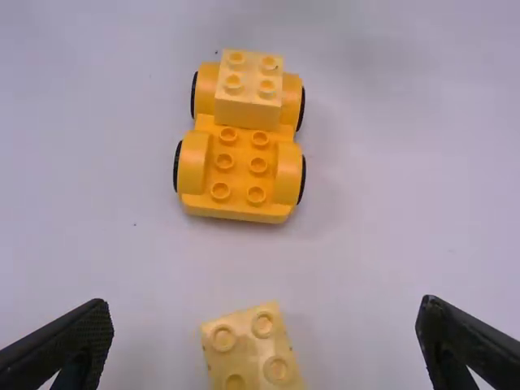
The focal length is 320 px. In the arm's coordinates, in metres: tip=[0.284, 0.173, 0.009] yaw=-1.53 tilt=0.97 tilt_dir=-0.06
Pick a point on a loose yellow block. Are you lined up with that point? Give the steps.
Loose yellow block: at (250, 350)
Spot straight below the gripper: (252, 328)
Gap right in the image ≈ 0.000 m
Gap up in the image ≈ -0.008 m
Image right, in the arm's axes = (cos(yaw), sin(yaw)) = (cos(-1.53), sin(-1.53)) = (0.041, -0.999)
Image up, in the arm's axes = (-sin(yaw), cos(yaw)) = (0.999, 0.041)
Move = gap right × image right + gap up × image up = 0.000 × (0.041, -0.999) + (-0.008) × (0.999, 0.041) = (-0.008, 0.000) m
Target = tip + move = (0.284, 0.173) + (-0.008, 0.000) = (0.276, 0.173) m
Length of the move = √((-0.008)² + 0.000²) = 0.008 m
Lined up (within 0.02 m)? 0.008 < 0.02, so yes
